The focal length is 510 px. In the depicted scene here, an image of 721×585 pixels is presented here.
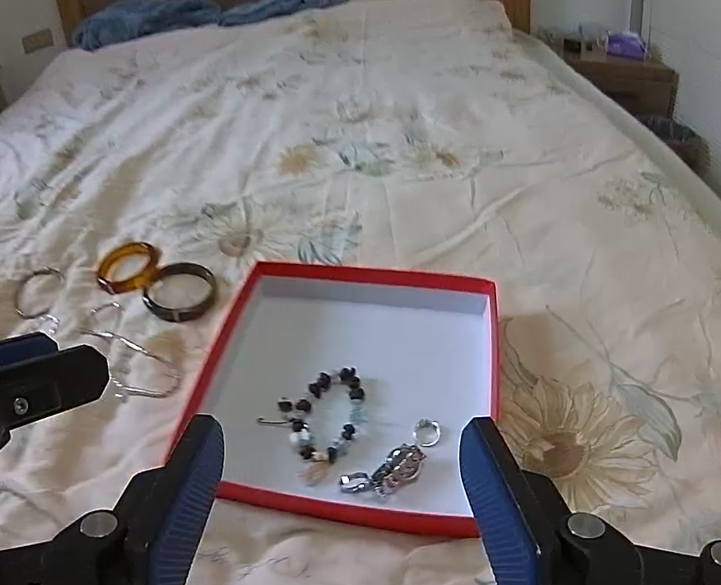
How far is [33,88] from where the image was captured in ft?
4.421

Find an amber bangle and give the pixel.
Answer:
(127, 263)

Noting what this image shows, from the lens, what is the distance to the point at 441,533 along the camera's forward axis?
27.6 cm

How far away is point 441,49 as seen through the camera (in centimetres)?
115.0

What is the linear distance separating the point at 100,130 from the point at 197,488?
40.52 inches

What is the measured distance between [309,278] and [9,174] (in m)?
0.772

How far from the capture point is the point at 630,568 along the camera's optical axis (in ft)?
0.218

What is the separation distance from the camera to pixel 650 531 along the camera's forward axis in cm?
25.6

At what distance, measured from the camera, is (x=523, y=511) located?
0.280 ft

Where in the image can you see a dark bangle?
[179, 293]

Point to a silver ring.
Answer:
(426, 434)

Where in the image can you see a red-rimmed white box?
(486, 360)

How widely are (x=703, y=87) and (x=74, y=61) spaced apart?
2.082 meters

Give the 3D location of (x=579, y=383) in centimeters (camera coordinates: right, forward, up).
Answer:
(16.6, 35.5, -6.8)

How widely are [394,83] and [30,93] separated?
48.66 inches

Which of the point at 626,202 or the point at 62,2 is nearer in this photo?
the point at 626,202

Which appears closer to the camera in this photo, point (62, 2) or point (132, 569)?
point (132, 569)

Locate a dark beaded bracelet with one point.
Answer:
(326,415)

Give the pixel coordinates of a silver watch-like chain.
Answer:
[394, 469]

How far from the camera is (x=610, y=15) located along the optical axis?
5.478ft

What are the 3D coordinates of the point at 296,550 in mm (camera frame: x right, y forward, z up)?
(-38, 279, -156)

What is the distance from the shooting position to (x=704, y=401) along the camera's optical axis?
315 millimetres
